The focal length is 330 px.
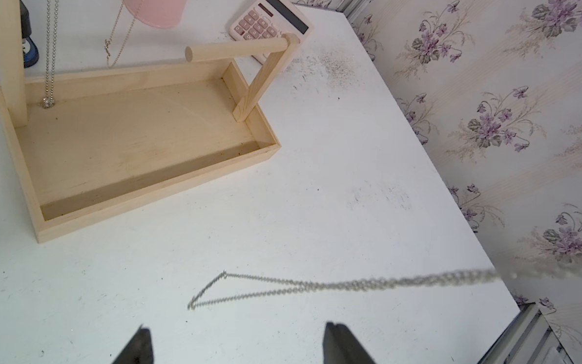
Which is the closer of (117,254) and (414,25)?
(117,254)

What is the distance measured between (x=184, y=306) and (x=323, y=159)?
1.032 feet

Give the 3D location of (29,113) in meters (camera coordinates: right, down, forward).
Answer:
(-0.279, -0.068, 0.310)

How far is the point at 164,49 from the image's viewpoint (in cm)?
45.7

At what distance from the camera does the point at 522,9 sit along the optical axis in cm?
65.3

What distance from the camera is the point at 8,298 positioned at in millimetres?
253

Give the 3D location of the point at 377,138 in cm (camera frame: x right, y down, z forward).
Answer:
(16.3, -8.4, 67.4)

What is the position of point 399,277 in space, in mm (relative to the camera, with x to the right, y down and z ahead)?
(160, 133, 544)

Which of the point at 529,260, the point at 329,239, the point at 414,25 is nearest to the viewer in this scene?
the point at 329,239

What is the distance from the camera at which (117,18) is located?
1.404 feet

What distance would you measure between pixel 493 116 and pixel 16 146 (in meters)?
0.800

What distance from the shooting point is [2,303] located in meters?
0.249

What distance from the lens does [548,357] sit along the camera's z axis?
678 millimetres

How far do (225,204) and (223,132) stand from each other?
0.338 feet

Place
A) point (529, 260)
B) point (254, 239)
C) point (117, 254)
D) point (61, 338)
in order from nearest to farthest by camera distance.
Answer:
point (61, 338) → point (117, 254) → point (254, 239) → point (529, 260)

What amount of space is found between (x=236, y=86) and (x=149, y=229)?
240 millimetres

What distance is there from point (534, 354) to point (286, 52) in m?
0.656

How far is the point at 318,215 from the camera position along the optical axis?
0.499 metres

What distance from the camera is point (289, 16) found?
2.039ft

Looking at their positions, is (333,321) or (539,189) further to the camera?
(539,189)

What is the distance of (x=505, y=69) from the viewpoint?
69.1 centimetres

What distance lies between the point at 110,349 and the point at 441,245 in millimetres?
555

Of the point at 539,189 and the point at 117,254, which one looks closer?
the point at 117,254
